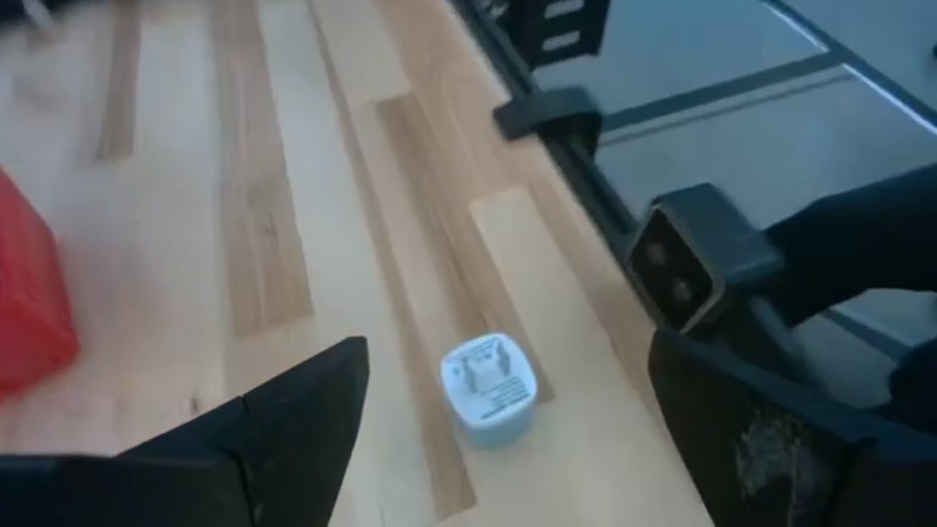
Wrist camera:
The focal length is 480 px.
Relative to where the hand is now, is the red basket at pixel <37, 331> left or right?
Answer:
Left.
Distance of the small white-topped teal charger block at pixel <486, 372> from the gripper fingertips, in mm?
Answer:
~56 millimetres.
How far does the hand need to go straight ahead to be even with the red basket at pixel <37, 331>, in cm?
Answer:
~7.0 centimetres.
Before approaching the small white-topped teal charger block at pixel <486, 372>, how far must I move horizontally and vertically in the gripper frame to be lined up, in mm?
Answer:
Left: 5 millimetres; down: 34 millimetres.
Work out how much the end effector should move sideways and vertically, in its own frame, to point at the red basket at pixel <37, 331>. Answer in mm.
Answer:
Left: 184 millimetres; down: 32 millimetres.
